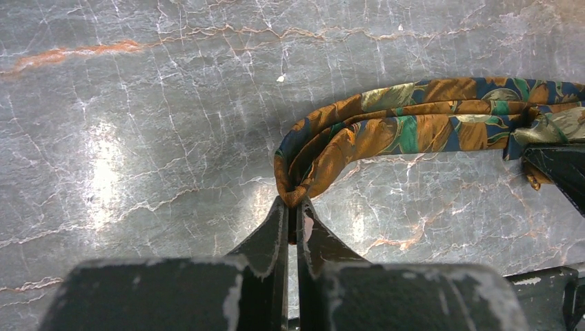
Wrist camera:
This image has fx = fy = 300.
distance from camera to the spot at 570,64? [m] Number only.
0.316
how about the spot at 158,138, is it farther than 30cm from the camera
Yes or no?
No
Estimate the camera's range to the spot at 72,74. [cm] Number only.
14.5
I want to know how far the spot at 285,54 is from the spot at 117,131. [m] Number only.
0.106
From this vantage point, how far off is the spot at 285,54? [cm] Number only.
18.8
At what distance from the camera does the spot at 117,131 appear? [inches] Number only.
6.1
